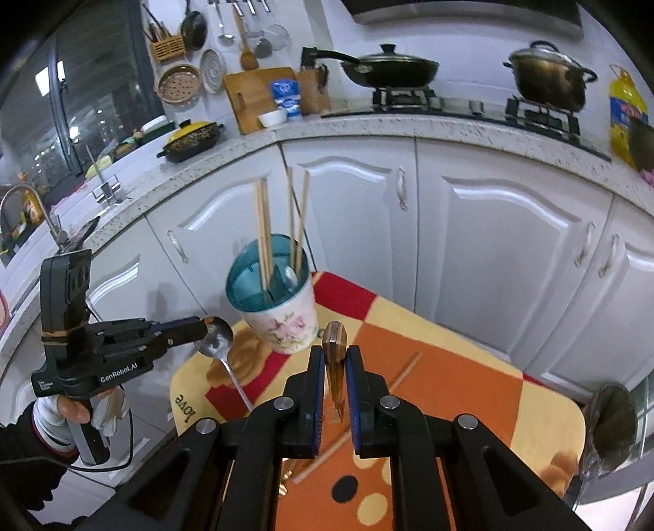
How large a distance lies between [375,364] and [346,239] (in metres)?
0.56

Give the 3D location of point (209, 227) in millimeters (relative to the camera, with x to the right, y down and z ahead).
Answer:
(-341, -177, 642)

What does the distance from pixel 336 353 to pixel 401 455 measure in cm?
6.1

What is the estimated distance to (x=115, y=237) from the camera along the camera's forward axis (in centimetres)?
42.9

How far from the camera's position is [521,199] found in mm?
368

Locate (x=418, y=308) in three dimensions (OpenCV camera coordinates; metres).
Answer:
(0.297, 0.060, 0.799)

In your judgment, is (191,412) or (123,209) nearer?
(191,412)

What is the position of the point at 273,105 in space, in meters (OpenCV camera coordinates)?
(-0.233, -0.776, 0.831)

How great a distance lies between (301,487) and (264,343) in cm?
23.8

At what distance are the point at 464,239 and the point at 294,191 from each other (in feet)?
1.90

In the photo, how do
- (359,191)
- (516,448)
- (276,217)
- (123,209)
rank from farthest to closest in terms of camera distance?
1. (276,217)
2. (359,191)
3. (123,209)
4. (516,448)

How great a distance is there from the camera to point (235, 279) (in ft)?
1.14

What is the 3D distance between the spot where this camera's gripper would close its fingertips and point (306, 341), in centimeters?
24.9

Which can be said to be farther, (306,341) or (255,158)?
(255,158)

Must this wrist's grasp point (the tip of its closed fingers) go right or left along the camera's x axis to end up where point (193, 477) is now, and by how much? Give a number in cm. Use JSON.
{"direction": "left", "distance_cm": 3.6}

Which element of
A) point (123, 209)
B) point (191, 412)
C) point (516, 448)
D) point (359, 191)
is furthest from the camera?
point (359, 191)

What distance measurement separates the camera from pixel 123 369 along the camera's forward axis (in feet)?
0.42

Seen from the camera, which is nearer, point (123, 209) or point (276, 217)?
point (123, 209)

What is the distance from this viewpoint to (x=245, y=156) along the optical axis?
0.63 m

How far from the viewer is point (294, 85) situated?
30.11 inches

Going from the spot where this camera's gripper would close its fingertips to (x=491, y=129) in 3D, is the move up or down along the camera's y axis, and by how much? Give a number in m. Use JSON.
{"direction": "up", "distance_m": 0.319}

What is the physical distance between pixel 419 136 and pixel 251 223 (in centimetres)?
55.2

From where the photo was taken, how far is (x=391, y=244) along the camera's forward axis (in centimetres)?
70.0

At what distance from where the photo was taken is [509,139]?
0.966ft

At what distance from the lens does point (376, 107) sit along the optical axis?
0.62 meters

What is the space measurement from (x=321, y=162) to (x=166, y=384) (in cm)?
86.3

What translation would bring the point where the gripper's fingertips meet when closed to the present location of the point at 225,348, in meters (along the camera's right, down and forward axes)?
(-0.101, 0.020, 0.095)
